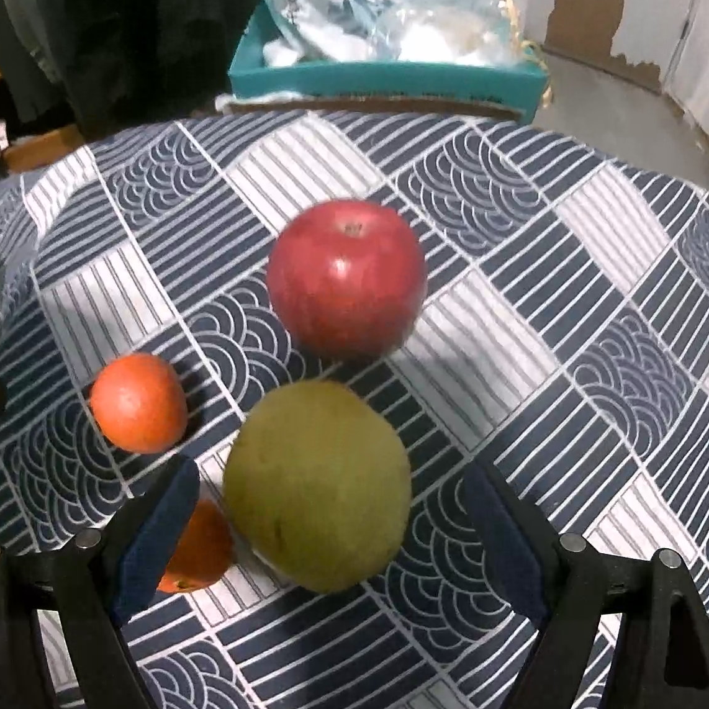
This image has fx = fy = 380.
<question>What does the apple measure across? Measure in centimeters.</question>
<answer>6.5</answer>
<question>Say the depth of the pear. Measure in centimeters.</question>
<answer>11.0</answer>
<question>Tell me how far into the scene the apple sits, measured from the camera. Measure in centimeters.</question>
<answer>13.7</answer>
<question>Compute the depth of the desk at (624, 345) in camera coordinates. Measure in centimeters.</question>
<answer>17.1</answer>
